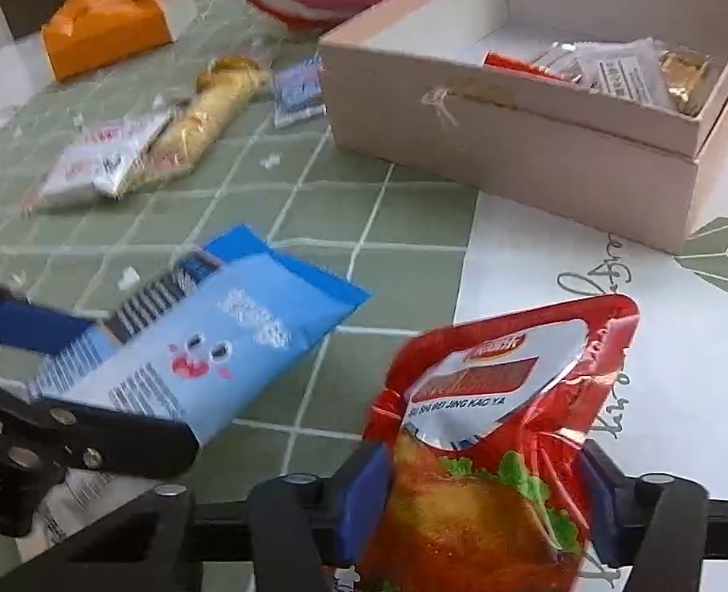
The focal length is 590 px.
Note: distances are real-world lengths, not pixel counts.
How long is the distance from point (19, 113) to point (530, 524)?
0.671 m

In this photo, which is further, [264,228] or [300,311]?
[264,228]

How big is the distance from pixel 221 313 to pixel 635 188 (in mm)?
168

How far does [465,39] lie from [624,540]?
0.379 meters

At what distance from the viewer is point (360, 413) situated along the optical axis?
20.9 cm

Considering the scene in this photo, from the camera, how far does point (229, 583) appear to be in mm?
174

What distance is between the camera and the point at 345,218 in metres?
0.288

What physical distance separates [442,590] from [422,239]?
178 mm

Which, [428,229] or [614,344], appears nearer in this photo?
[614,344]

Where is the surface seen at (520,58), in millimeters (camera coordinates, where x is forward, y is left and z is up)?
(371, -102, 164)

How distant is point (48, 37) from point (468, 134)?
0.532 metres

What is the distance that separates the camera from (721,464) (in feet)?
0.522

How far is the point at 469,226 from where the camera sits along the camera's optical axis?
26.6cm

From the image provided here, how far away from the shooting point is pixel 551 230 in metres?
0.252

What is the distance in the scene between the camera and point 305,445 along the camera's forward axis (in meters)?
0.205

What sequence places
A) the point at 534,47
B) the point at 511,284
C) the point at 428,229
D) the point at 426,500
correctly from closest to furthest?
the point at 426,500 → the point at 511,284 → the point at 428,229 → the point at 534,47

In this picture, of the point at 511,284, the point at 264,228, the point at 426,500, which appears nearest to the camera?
the point at 426,500

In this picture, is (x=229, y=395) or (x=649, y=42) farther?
(x=649, y=42)

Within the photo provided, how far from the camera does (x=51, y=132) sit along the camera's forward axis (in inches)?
19.04

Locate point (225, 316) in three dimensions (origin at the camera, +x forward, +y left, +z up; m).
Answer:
(0.202, 0.048, -0.007)

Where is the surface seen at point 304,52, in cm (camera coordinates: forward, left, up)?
(45.2, 5.5, 19.6)

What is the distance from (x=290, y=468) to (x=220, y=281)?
2.84 inches

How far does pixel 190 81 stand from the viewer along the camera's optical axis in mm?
467
